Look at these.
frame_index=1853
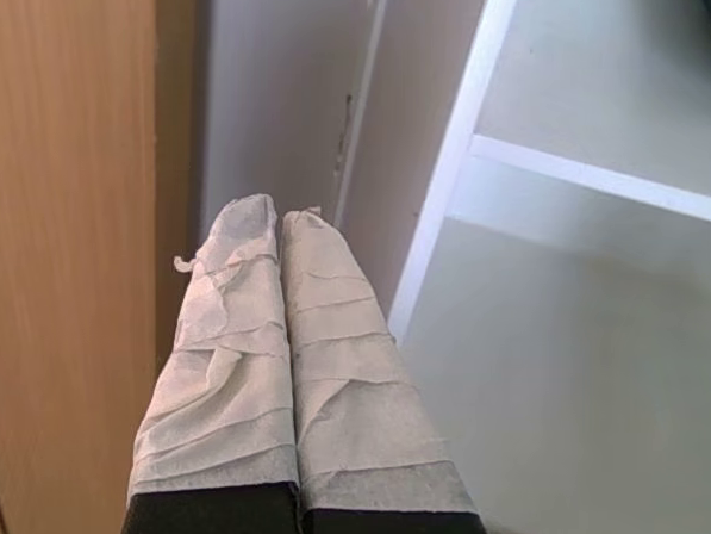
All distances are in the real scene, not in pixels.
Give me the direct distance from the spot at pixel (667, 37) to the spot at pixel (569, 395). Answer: roughly 17.0 in
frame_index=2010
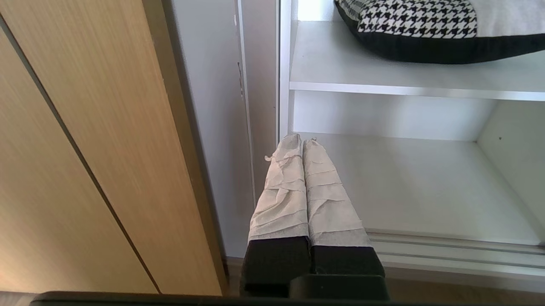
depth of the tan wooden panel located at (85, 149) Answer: roughly 18.1 in
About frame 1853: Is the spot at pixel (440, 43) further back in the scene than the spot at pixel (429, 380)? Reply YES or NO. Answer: NO
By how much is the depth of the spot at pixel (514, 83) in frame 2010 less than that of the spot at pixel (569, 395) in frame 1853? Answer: 17.0 in
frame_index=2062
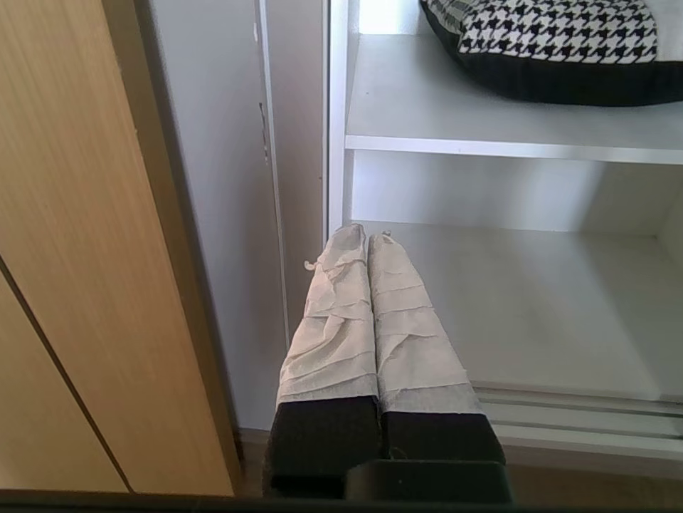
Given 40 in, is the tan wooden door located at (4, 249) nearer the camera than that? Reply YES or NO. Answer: YES
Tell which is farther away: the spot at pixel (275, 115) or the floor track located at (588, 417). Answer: the floor track located at (588, 417)
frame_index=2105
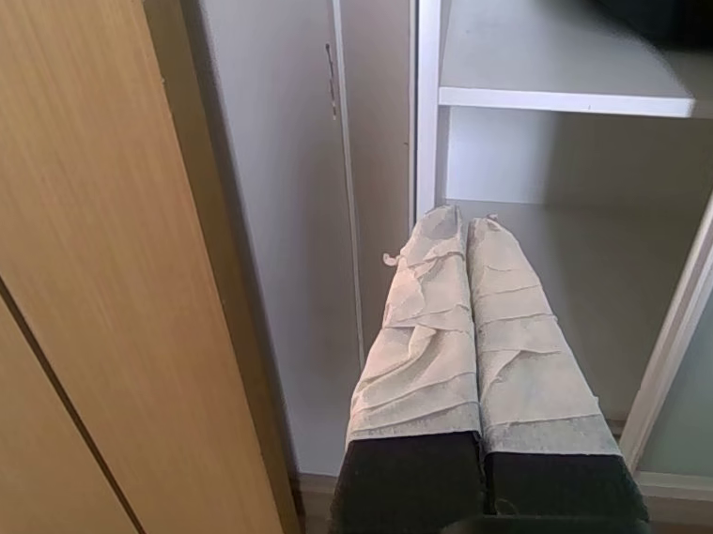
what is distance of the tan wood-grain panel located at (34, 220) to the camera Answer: roughly 18.1 in
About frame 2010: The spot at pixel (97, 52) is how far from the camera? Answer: roughly 13.5 in
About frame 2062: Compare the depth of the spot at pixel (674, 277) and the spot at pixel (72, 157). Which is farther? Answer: the spot at pixel (674, 277)
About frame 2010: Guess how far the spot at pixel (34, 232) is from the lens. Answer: roughly 22.8 in
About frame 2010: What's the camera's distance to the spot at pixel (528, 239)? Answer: roughly 30.4 in
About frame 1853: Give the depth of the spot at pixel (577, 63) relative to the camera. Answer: roughly 25.6 in
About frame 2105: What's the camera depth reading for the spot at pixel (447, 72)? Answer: roughly 22.0 in
